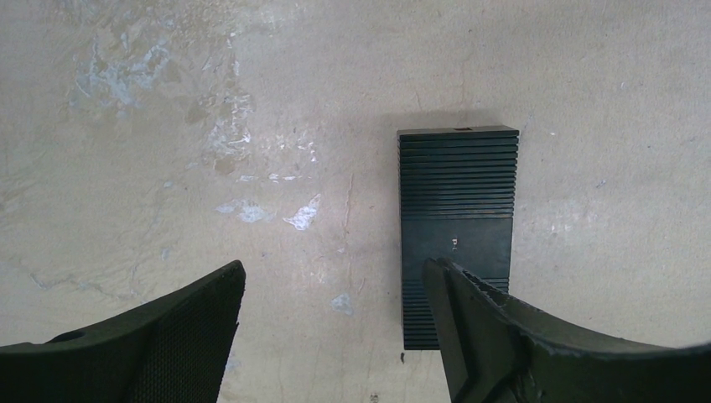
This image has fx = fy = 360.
### I'm trying to figure out if the surface at [304, 326] or the surface at [339, 125] is closer to the camera. Which?
The surface at [339, 125]

### I'm trying to figure out if the surface at [0, 282] or the surface at [241, 121] is closer to the camera. Which?
The surface at [241, 121]

### What distance separates the surface at [339, 265] from the surface at [0, 282]? Give it in cm.
26.7 cm

### What's the range from the camera to the surface at [339, 265]? Give it in cm.
25.3 cm

### how far is it the surface at [153, 217] to the surface at [241, 121]
Give it in cm.
9.7 cm

